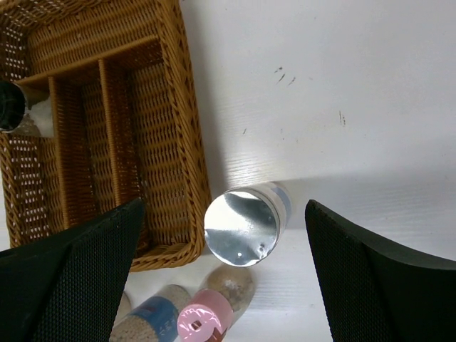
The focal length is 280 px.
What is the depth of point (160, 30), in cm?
32.5
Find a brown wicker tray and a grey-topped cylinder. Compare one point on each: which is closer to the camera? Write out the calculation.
Brown wicker tray: pixel (110, 60), depth: about 35.7 cm
Grey-topped cylinder: pixel (246, 220), depth: about 20.2 cm
Comparison: 20.2 < 35.7
Closer to the camera: grey-topped cylinder
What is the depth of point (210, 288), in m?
0.293
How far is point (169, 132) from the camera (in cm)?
37.7
